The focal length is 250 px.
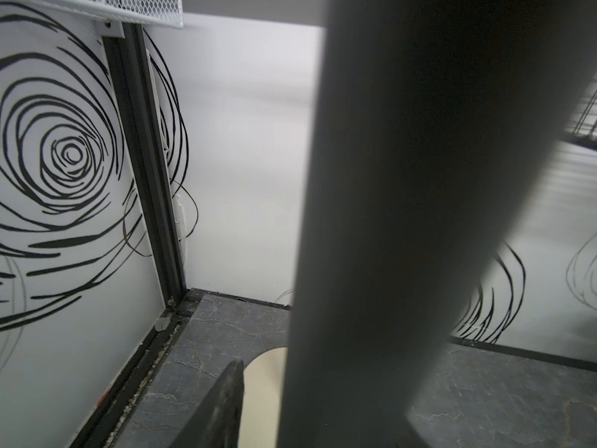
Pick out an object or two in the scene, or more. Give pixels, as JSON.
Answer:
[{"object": "dark grey rack", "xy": [386, 233]}]

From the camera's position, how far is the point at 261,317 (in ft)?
1.338

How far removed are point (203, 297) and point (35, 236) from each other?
0.241 m

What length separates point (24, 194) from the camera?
0.700ft

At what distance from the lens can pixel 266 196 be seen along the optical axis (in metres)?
0.378

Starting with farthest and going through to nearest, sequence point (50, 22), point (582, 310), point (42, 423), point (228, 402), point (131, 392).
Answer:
point (582, 310) → point (131, 392) → point (42, 423) → point (50, 22) → point (228, 402)

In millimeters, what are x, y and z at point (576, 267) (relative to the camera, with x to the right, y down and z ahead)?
(410, 60, 372)

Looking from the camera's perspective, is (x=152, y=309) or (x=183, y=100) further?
(x=152, y=309)

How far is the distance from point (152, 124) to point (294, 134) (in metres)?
0.181

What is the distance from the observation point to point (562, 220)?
344 mm

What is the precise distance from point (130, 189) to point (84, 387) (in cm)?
23.2

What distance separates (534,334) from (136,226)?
0.664 m

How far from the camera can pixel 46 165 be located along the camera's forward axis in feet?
0.745

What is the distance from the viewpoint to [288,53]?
0.290 meters

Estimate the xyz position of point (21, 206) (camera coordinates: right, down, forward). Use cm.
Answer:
(-23.8, -1.4, 21.2)

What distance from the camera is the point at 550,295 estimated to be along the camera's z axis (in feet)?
1.302

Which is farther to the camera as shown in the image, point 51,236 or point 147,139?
point 147,139

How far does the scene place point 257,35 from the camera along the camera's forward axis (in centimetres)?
28.6
